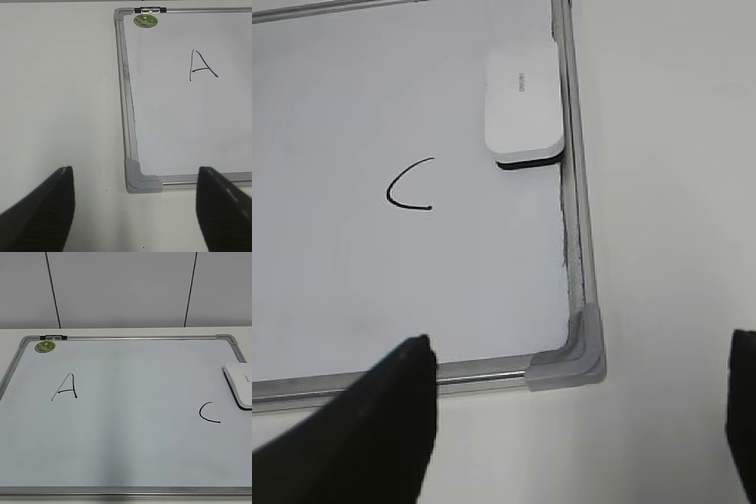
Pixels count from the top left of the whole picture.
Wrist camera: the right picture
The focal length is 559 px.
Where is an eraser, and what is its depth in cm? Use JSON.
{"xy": [522, 104], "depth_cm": 43.9}
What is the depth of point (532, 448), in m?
0.307
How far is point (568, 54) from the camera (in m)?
0.505
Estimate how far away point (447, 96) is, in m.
0.488
